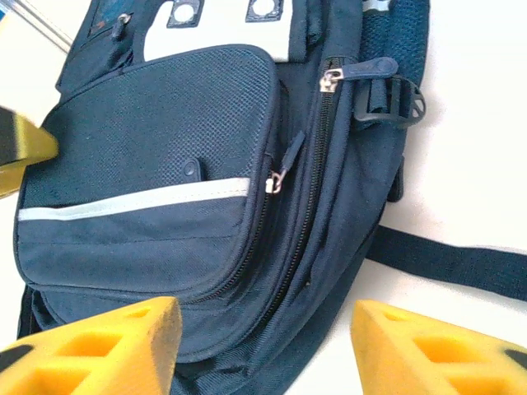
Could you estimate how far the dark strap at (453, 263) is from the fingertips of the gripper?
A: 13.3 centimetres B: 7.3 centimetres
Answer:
A
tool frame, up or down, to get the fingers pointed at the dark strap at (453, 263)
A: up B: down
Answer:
B
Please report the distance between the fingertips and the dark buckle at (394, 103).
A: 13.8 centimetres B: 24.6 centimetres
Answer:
A
